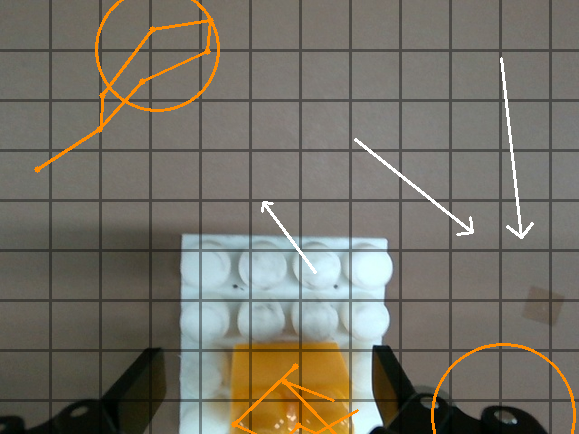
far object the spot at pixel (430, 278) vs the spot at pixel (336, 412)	spot at pixel (430, 278)
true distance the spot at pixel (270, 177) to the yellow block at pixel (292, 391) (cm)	12
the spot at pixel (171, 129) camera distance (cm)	21
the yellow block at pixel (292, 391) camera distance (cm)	17
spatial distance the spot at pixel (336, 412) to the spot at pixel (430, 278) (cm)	11
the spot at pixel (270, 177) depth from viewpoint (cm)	22
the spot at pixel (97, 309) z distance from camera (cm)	21
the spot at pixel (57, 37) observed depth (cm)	20
